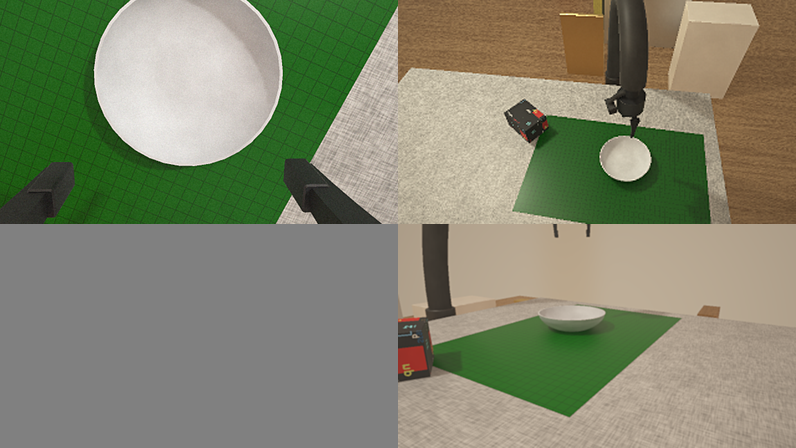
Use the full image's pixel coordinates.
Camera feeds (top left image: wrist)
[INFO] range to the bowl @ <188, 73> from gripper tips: 24 centimetres
